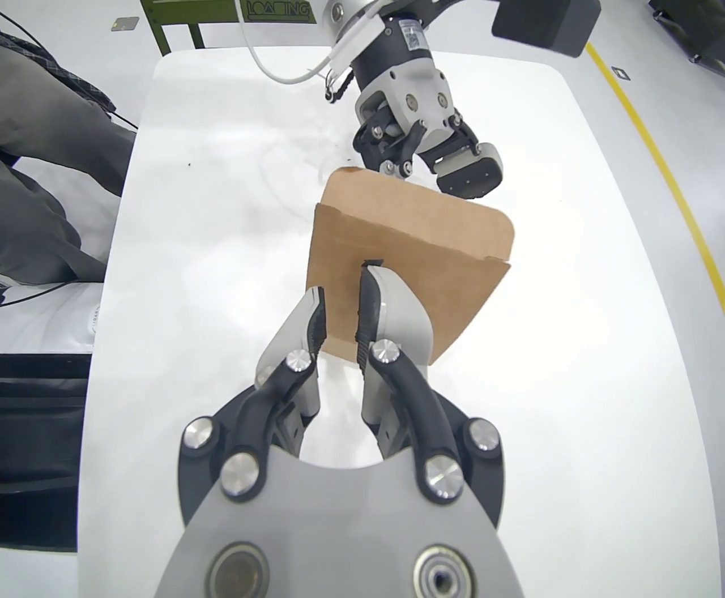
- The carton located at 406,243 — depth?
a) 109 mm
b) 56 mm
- a) 109 mm
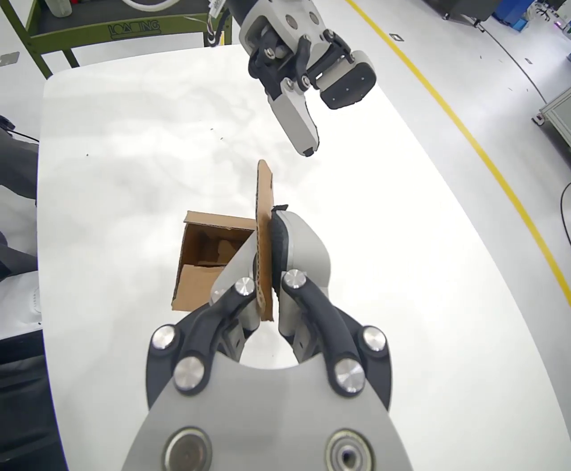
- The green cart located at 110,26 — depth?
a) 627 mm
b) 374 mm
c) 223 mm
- a) 627 mm
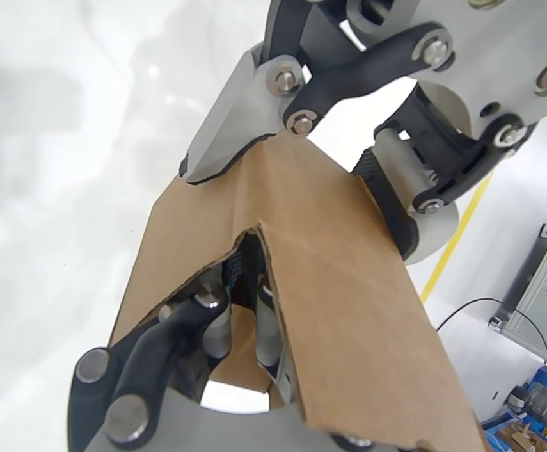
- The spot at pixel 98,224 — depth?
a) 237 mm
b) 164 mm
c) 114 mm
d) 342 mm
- a) 237 mm
